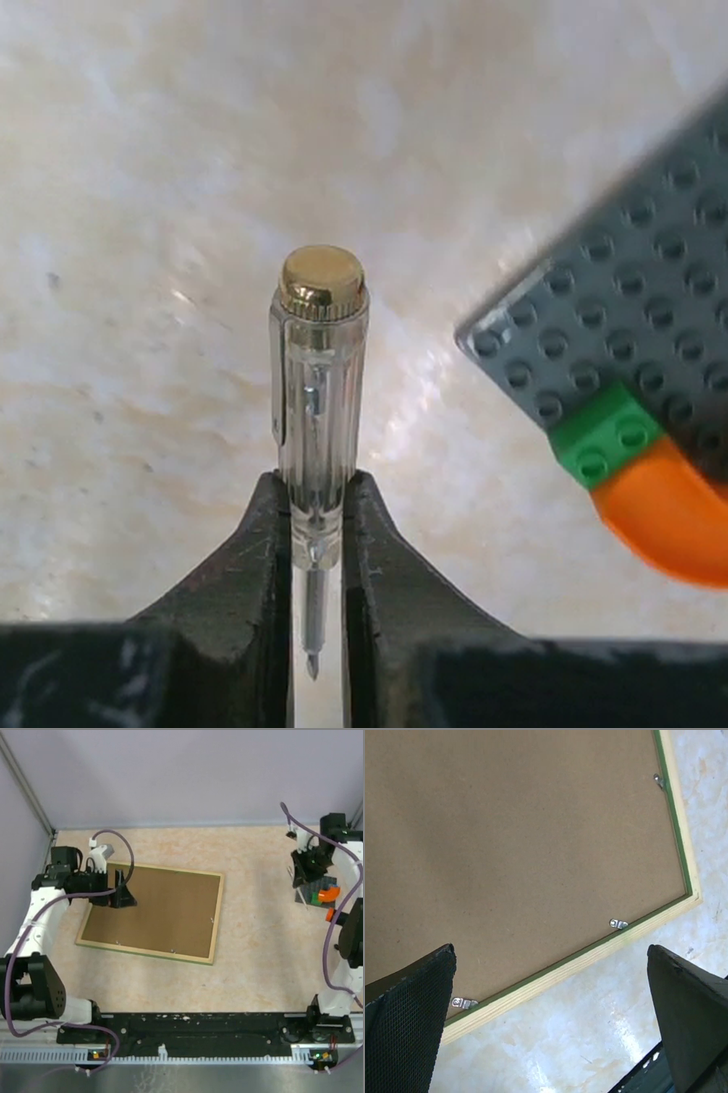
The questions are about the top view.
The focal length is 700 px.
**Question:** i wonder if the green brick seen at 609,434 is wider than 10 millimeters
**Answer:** yes

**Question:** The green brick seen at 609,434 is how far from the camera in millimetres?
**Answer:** The green brick seen at 609,434 sits about 224 millimeters away.

